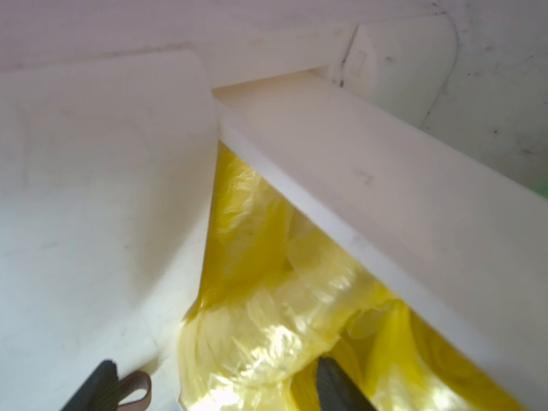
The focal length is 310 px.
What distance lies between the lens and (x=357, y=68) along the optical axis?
0.133 metres

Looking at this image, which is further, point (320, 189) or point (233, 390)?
point (233, 390)

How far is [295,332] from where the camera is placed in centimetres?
11.0

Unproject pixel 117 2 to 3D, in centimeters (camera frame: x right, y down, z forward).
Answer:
(-4.8, -5.8, 8.7)

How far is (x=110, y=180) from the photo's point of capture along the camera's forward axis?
0.228 feet

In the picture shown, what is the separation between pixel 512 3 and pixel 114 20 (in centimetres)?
17.0

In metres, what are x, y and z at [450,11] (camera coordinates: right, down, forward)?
(0.085, -0.090, 0.171)

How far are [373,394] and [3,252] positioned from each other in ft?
0.403

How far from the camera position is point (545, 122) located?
0.165 metres

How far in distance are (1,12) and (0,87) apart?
3.1cm

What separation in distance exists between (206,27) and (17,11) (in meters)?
0.050

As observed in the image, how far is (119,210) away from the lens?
7.6 cm

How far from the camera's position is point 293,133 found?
0.093 metres

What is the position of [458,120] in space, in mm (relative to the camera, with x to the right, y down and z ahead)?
(95, -43, 187)

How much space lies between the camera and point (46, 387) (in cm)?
9.4

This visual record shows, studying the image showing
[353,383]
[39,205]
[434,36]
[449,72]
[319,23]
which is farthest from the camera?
[449,72]

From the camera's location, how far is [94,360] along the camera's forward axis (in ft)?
0.342

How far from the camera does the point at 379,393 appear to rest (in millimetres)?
119

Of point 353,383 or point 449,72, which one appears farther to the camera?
point 449,72

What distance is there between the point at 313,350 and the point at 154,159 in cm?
8.1

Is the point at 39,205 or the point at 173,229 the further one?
the point at 173,229

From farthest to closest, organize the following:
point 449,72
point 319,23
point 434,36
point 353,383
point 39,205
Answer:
1. point 449,72
2. point 434,36
3. point 319,23
4. point 353,383
5. point 39,205

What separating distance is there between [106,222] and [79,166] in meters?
0.017
